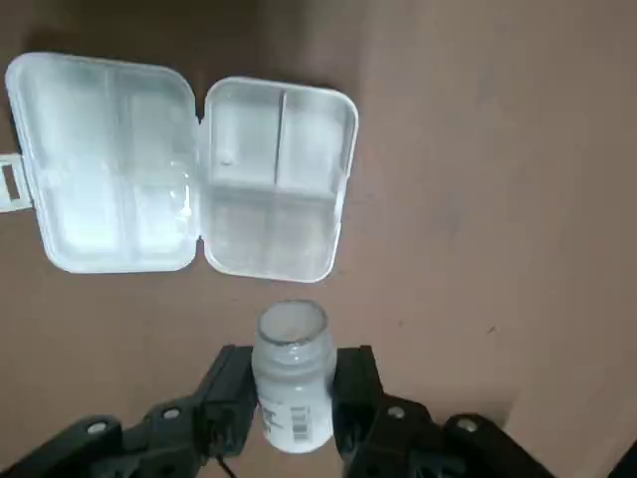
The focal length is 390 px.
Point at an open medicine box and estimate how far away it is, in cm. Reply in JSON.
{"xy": [269, 179], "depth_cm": 20.6}
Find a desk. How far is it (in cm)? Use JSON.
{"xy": [478, 199], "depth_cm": 24.7}
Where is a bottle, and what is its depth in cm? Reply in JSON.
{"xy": [290, 337], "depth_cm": 11.5}
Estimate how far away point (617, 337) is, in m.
0.333
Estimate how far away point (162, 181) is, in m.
0.201
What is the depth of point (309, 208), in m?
0.212
